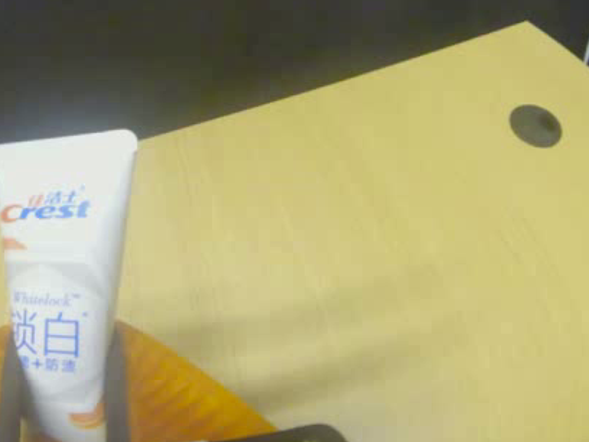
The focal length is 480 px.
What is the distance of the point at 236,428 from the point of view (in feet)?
0.32

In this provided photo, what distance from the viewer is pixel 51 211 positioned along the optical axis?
0.11m

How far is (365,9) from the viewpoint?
459 millimetres

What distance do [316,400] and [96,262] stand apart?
19.8 cm

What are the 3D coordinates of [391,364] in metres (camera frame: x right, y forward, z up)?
(0.069, 0.272, -0.098)

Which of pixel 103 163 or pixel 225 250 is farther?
pixel 225 250

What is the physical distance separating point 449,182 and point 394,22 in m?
0.24

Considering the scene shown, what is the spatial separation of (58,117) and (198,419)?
0.45 metres

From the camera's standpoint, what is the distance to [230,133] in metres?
0.42

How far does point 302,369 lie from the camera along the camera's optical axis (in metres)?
0.28

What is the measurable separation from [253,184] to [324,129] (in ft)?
0.30

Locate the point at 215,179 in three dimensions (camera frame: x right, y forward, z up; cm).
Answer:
(-6.6, 38.0, 3.9)

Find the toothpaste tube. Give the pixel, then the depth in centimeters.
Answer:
(59, 273), 10.8 centimeters

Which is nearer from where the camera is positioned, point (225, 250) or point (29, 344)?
point (29, 344)

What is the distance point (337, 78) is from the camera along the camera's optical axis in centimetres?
51.6

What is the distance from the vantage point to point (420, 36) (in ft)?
1.70

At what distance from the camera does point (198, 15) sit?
1.309ft

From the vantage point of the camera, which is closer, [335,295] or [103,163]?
[103,163]
